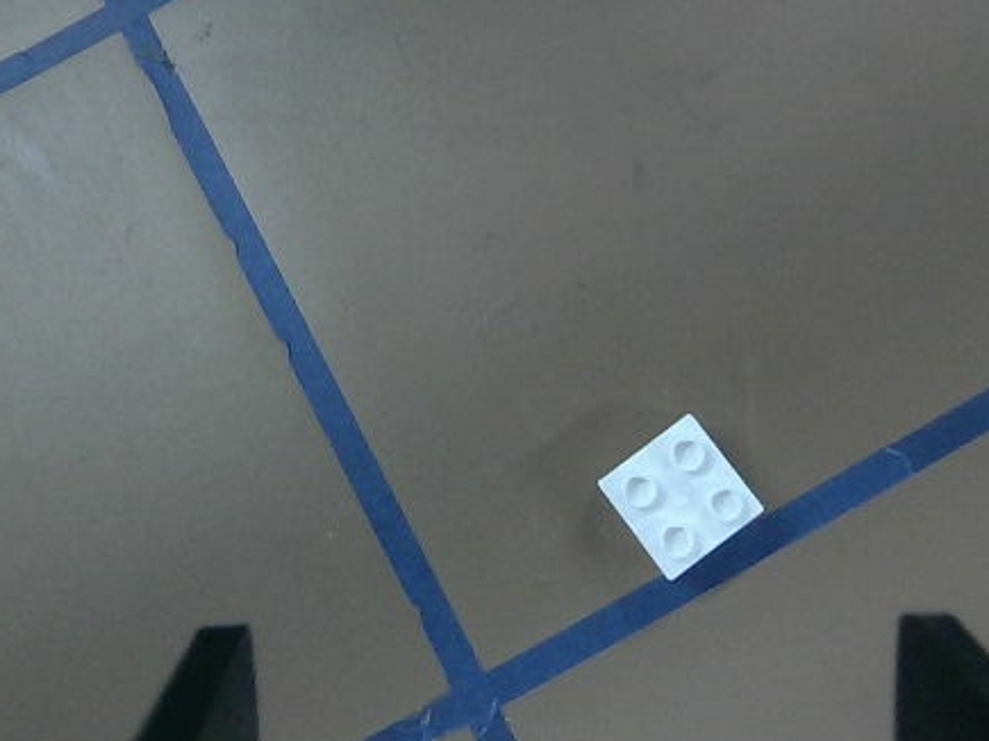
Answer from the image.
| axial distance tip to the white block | 120 millimeters |
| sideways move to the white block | right 37 millimeters |
